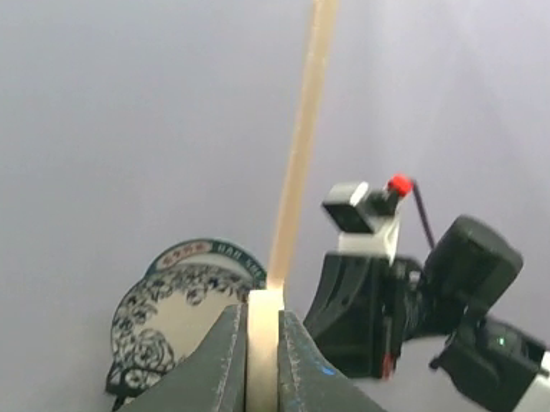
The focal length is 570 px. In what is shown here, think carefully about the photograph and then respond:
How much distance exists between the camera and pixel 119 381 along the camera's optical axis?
2.185 feet

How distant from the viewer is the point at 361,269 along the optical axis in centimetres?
44.8

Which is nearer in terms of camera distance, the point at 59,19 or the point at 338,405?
the point at 338,405

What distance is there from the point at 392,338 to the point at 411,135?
49.3cm

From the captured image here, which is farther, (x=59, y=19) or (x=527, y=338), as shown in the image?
(x=59, y=19)

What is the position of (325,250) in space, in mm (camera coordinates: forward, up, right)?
(1016, -81, 90)

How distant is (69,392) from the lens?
2.841ft

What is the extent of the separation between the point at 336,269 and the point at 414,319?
8.1 centimetres

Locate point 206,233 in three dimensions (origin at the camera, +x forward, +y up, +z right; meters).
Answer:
(0.964, -0.048, -0.118)

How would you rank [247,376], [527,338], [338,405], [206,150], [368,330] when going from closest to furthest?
1. [338,405]
2. [247,376]
3. [368,330]
4. [527,338]
5. [206,150]

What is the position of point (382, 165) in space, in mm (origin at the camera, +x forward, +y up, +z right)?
(915, 63, 173)

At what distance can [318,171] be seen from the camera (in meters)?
1.004

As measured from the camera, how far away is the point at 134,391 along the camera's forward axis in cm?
66.2

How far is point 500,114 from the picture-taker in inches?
30.81

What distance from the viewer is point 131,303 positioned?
678 mm

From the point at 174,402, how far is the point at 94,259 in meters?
0.773

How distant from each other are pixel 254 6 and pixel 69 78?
0.304 meters

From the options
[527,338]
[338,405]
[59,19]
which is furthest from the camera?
[59,19]

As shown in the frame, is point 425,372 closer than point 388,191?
No

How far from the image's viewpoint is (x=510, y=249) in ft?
1.594

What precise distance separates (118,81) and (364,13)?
0.411m

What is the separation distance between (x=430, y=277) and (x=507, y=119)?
37.7cm

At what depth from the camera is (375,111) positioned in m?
0.915
